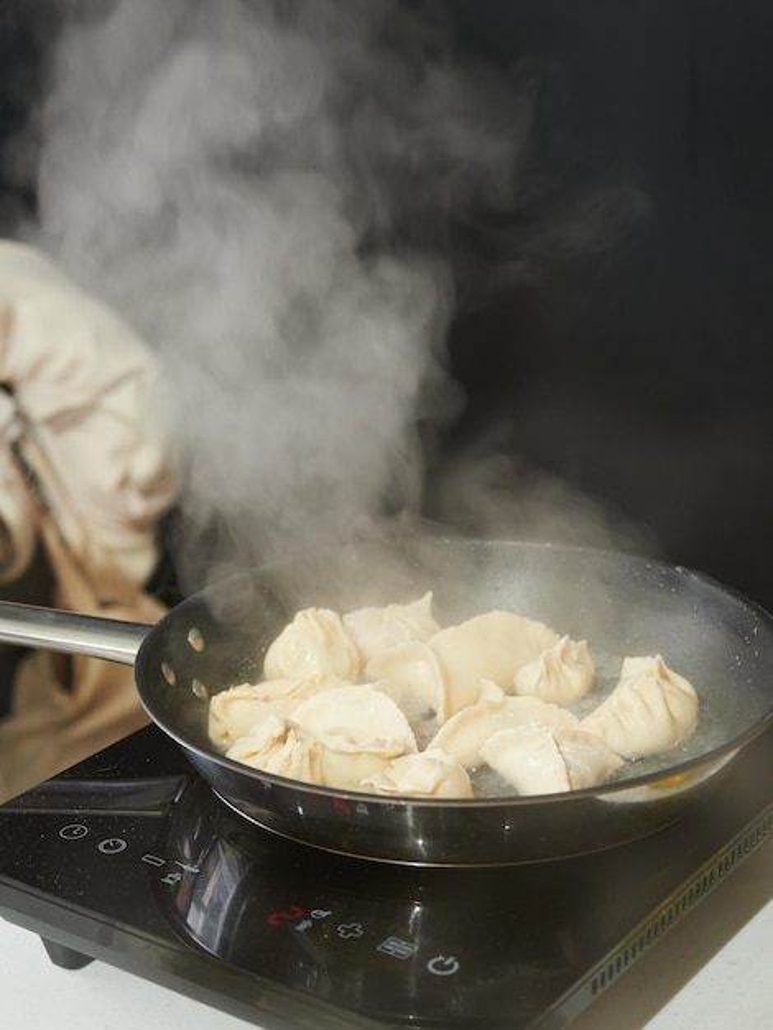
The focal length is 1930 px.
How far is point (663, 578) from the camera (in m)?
1.000
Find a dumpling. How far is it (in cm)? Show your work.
Location: (494, 721)
Opposite edges: (428, 744), (568, 709)
Apparent size = √((568 − 428)² + (744 − 709)²) = 144 px
Real size ≈ 6.6 cm
Distance = focal length × real size ÷ apparent size = 1930 × 6.6 ÷ 144 = 88.5 cm
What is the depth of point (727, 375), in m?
1.138
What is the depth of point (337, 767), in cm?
84.0
